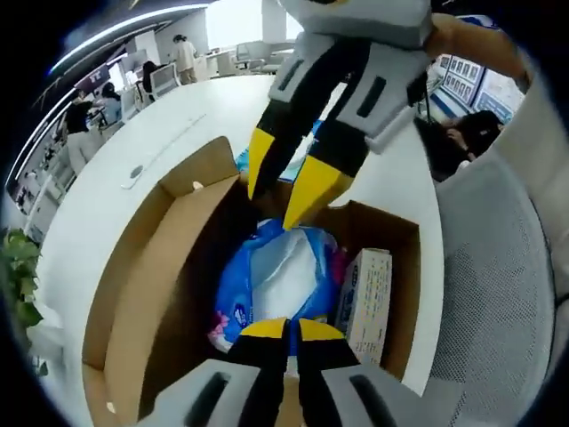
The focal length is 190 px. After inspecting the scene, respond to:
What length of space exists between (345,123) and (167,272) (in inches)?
5.84

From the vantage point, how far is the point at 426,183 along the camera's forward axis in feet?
0.903

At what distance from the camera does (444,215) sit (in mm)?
246

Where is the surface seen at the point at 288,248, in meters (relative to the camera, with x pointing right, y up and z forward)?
(-0.004, -0.014, 0.153)

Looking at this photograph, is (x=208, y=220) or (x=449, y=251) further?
(x=449, y=251)

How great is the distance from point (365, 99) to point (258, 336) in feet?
0.420

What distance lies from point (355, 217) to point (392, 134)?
78mm

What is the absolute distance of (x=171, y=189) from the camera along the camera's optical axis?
0.213 meters

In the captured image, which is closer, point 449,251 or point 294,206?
point 294,206

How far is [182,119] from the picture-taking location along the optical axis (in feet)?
1.315

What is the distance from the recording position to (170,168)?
288 mm

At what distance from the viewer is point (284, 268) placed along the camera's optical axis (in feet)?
0.485

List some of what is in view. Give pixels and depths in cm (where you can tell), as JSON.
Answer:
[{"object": "small white carton", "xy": [367, 298], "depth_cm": 12.2}, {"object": "brown cardboard shoe box", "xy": [397, 232], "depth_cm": 13.4}, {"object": "grey mesh chair", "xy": [498, 277]}]

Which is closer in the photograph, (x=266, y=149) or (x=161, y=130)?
(x=266, y=149)

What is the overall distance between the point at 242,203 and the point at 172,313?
0.346ft

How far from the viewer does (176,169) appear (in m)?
0.181

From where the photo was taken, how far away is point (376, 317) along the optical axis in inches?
4.50

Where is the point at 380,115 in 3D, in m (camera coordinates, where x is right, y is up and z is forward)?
(0.040, 0.054, 0.067)
